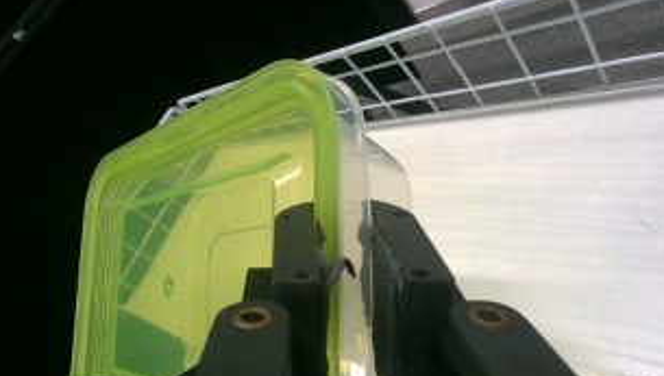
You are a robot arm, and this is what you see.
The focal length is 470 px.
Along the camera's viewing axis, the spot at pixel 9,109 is 39.4 in out.
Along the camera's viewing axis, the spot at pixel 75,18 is 43.0 in out.
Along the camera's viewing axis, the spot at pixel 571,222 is 6.5 in out.
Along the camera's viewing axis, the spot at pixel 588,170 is 6.8 in out.
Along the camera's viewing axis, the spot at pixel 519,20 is 60.4 in out.
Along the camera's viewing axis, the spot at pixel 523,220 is 6.9 in out.
